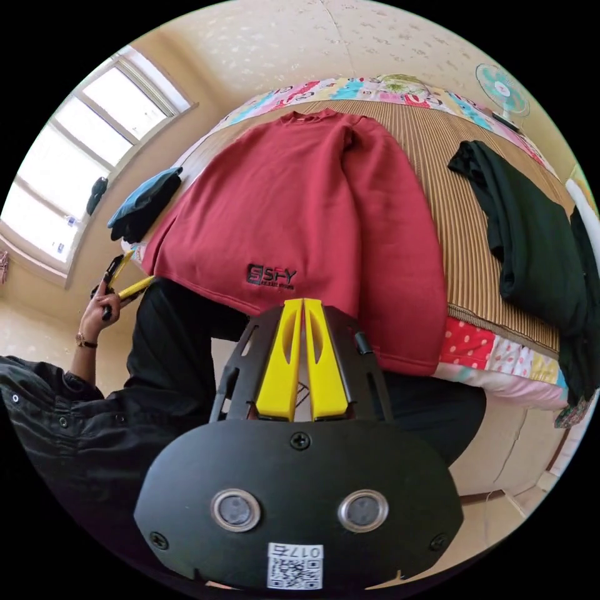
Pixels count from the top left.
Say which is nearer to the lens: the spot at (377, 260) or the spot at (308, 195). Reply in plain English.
Looks like the spot at (377, 260).
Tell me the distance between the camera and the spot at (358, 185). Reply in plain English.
It's roughly 9.5 in from the lens.
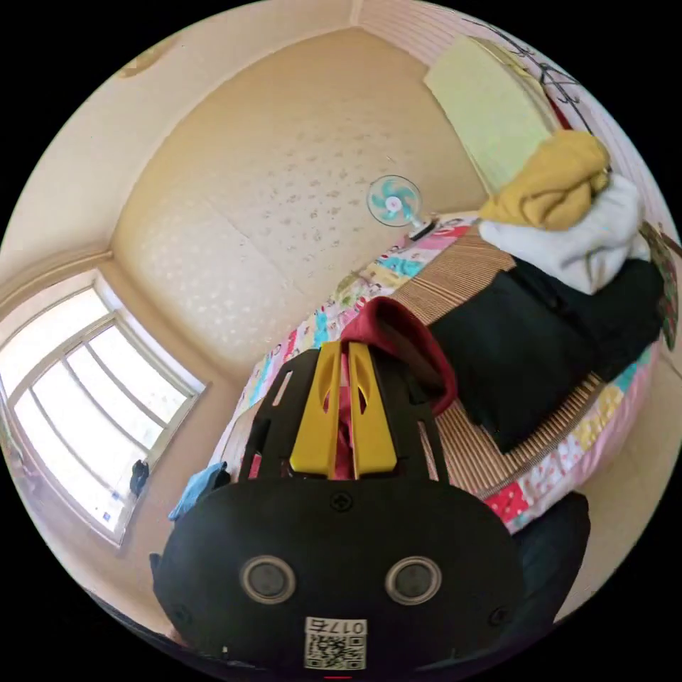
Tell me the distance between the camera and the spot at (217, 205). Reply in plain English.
It's roughly 54.0 in from the lens.
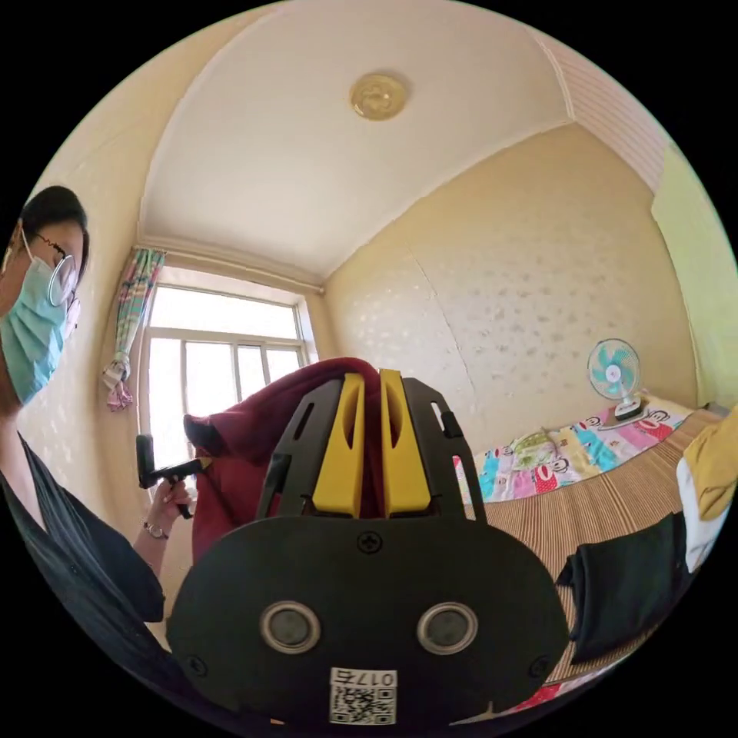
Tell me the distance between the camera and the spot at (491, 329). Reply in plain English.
It's roughly 65.2 in from the lens.
